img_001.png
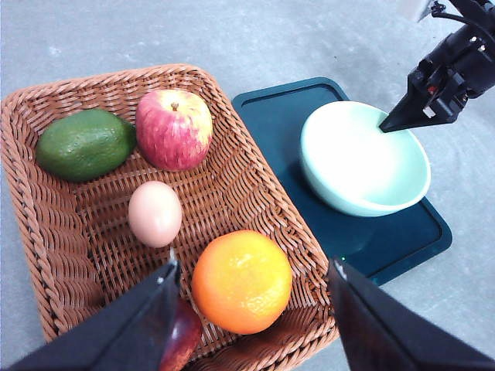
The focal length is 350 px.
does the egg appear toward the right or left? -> left
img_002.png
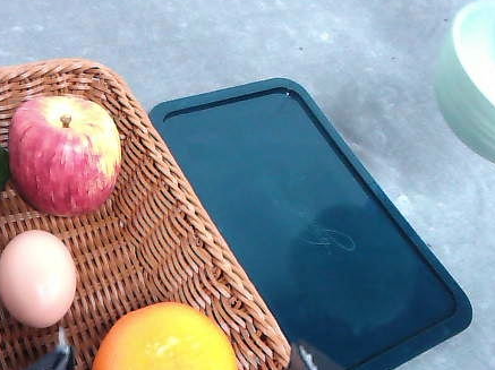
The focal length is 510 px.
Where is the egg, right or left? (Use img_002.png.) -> left
